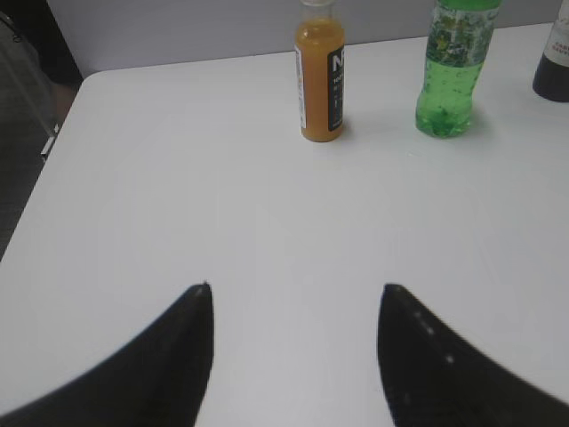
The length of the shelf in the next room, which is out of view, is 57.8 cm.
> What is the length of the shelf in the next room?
57.8 cm
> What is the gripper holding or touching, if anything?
Nothing; it is empty.
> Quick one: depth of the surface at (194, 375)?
9.9 centimeters
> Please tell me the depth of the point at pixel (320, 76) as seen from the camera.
42.3 centimeters
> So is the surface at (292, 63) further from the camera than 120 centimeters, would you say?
no
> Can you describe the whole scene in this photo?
A mostly empty white tabletop fills the view, with three bottles standing along its far edge: one with orange-brown contents, a green one, and a dark one partly cut off at the right. Two dark, blurry gripper fingers reach in from the bottom of the picture. A grey surface lies behind the table, and a dark area is visible at the left.
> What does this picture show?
It shows a white table with a few bottles standing at the far side, seen from above a gripper's two dark fingers.
